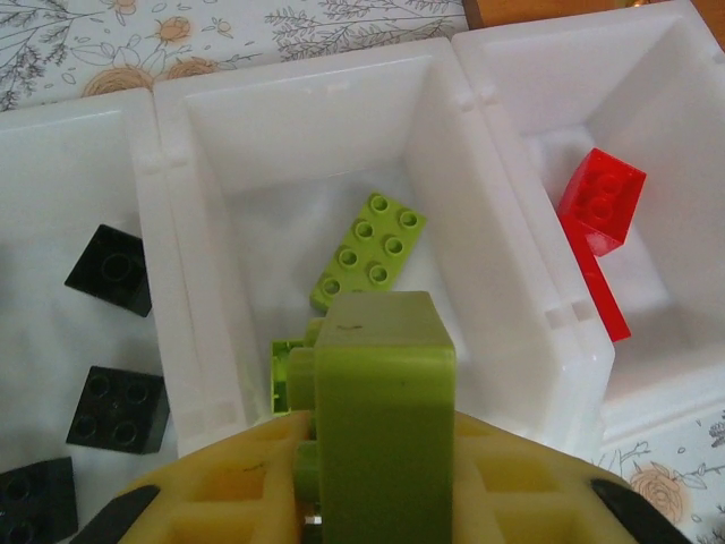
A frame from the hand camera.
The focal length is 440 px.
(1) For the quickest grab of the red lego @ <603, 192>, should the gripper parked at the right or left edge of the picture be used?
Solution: right
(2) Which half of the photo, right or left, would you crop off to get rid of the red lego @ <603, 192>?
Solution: right
